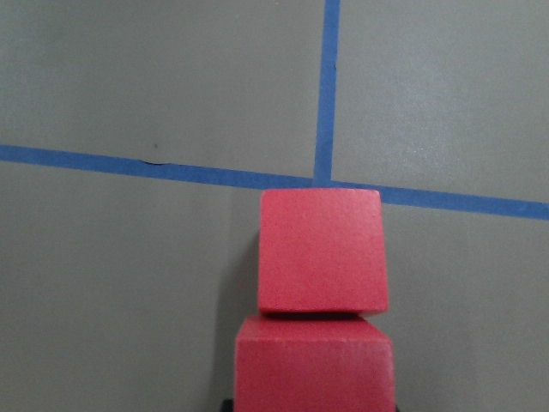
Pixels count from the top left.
> Find the real distance, not the image one, between the spot at pixel (310, 380) and the spot at pixel (242, 292). Measure in m. No need to be exact.
0.08 meters
> which of the spot at pixel (55, 43) and the spot at pixel (458, 245) does the camera see from farther away
the spot at pixel (55, 43)
> camera to the spot at pixel (503, 298) distance pls
Measure in m. No need to be exact.
0.20 meters
> Tell me how far it is between the spot at pixel (458, 245) and the spot at pixel (503, 298). Measure in m. No need to be exact.
0.03 meters
> What's the straight distance from the spot at pixel (194, 15) over to the spot at pixel (55, 43), in m? No need to be exact.
0.09 meters
